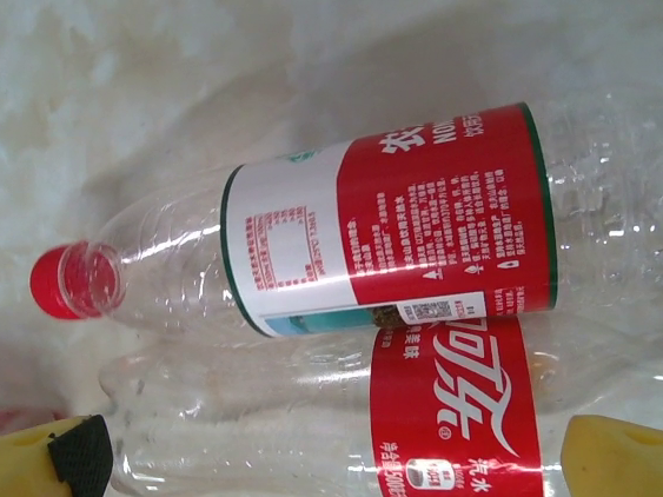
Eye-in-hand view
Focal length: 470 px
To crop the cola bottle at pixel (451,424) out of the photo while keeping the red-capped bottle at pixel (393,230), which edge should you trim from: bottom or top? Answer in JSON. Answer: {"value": "bottom"}
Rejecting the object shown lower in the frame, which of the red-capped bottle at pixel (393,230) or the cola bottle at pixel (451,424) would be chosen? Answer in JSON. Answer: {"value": "the red-capped bottle"}
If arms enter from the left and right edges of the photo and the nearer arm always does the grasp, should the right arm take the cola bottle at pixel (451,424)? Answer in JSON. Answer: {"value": "yes"}
